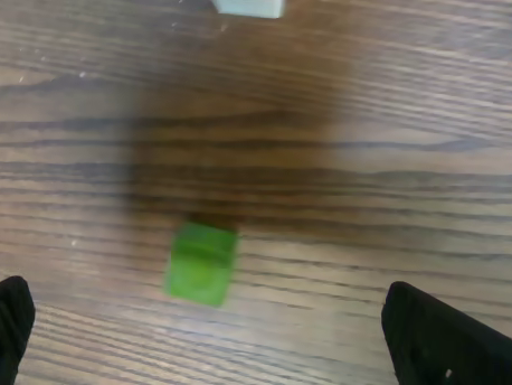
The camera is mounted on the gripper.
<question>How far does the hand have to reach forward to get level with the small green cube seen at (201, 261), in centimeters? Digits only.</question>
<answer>4.5</answer>
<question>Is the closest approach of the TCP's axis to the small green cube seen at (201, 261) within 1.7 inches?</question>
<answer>Yes</answer>
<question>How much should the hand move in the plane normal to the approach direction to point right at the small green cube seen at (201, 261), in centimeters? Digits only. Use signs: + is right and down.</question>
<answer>-0.3, 2.4</answer>
